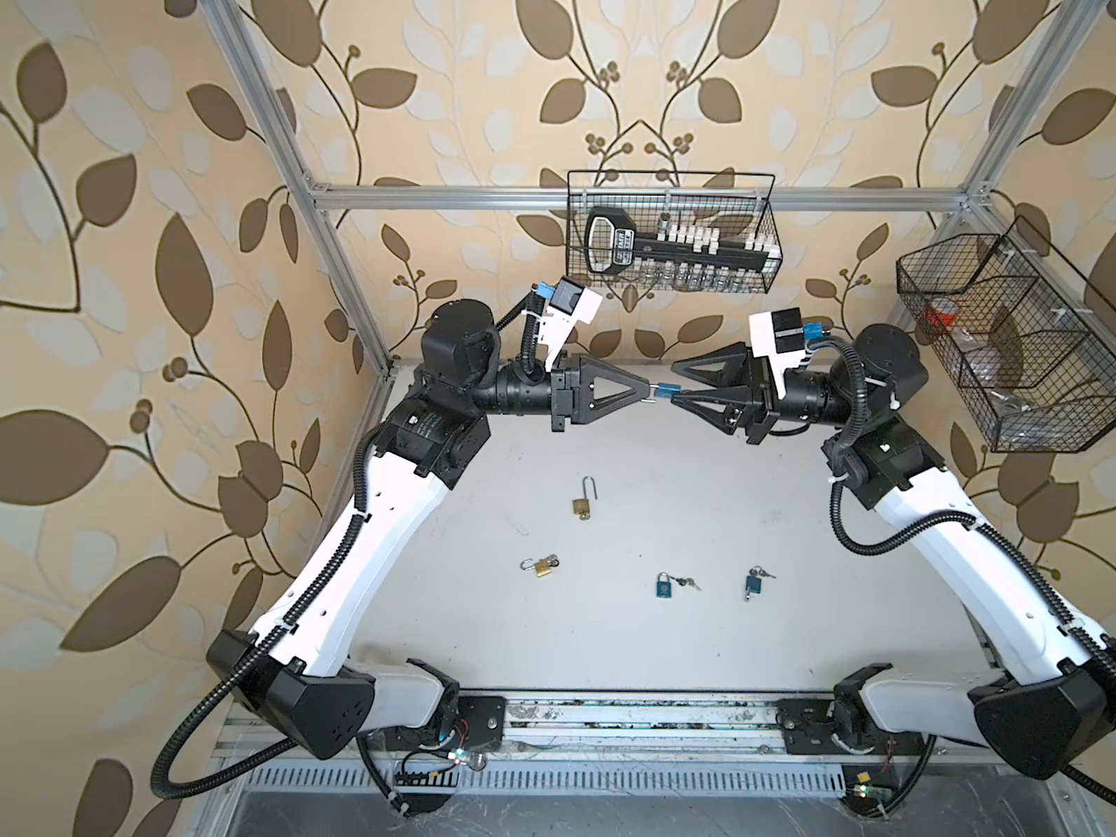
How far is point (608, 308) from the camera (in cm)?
115.1
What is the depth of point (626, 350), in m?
1.248
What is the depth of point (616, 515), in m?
0.980
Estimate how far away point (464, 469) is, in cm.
50.9
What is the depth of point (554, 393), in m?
0.493
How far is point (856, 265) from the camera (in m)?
1.063
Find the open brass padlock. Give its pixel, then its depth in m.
(581, 507), 0.984 m
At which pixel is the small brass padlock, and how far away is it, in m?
(543, 566), 0.904 m
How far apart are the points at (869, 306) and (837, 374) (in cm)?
73.7
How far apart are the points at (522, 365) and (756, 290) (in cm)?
57.5
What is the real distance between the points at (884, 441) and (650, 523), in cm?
52.6
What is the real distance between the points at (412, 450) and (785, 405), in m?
0.372
